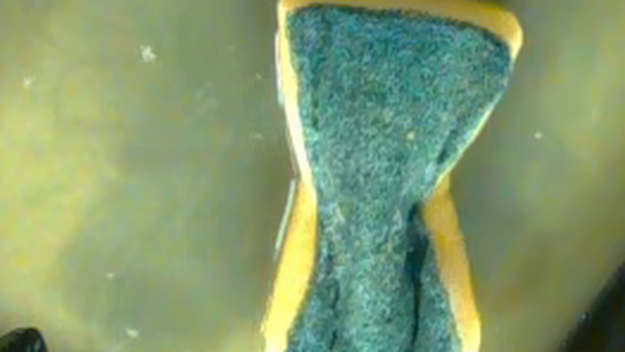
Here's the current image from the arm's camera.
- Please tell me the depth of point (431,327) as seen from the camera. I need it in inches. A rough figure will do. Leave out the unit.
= 7
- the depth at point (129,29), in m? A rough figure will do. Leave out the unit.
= 0.18
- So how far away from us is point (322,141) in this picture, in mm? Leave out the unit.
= 168
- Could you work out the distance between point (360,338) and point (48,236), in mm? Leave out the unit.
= 81
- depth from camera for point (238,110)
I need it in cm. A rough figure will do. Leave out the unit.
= 19
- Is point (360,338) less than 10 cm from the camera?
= No
